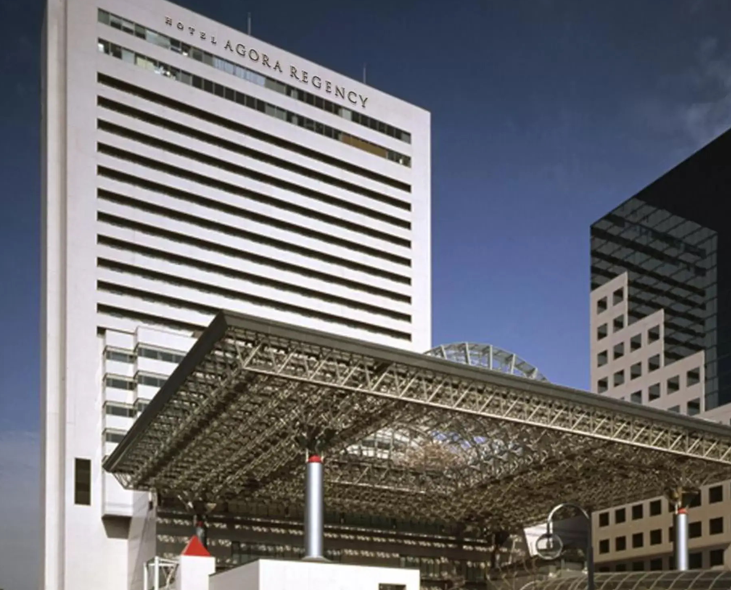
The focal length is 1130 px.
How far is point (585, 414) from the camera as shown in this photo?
67622 mm

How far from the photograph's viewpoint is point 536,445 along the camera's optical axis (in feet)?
236

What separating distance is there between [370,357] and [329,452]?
45.2 ft

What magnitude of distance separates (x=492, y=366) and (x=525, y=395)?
20.1ft

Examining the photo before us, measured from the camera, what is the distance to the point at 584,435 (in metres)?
67.4

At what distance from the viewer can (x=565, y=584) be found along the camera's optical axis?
243 feet

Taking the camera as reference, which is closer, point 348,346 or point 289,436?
point 348,346

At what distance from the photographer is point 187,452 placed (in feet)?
254

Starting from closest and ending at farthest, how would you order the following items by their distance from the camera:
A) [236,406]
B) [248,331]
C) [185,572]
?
[248,331]
[236,406]
[185,572]

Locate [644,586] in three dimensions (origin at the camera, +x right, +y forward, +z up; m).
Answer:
(15.76, 62.07, -16.50)

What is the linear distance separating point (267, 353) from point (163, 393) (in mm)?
12305

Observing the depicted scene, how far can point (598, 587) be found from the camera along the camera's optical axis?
2620 inches

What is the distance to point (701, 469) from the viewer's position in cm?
7668

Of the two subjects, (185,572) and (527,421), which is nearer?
(527,421)

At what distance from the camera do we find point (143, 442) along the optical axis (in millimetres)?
80564

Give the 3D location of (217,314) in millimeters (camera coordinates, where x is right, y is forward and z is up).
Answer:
(-7098, 55151, -965)

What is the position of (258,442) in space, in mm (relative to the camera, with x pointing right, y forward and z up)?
(-6863, 73028, -9520)

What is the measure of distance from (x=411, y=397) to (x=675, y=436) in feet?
66.4

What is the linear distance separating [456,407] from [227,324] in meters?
15.1

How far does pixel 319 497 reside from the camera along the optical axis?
67041 mm

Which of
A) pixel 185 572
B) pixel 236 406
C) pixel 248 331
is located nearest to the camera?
pixel 248 331

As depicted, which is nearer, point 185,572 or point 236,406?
point 236,406

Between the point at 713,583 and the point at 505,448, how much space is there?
73.6ft
